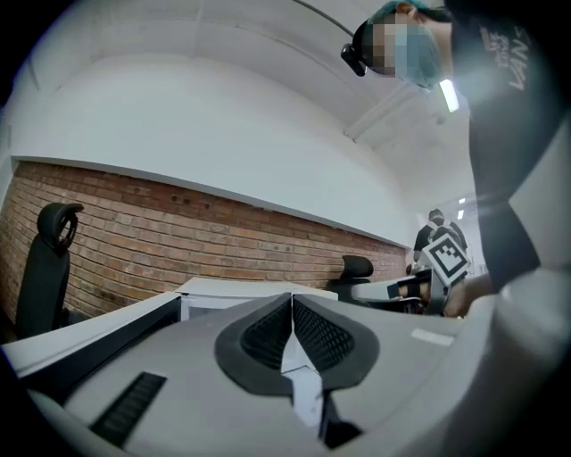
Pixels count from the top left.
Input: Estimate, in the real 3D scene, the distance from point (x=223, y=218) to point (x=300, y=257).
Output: 56.1 centimetres
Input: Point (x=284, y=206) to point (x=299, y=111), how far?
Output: 119.1 centimetres
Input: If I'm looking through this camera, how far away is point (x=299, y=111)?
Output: 116.8 centimetres
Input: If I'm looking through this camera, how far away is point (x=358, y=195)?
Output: 125.8 centimetres
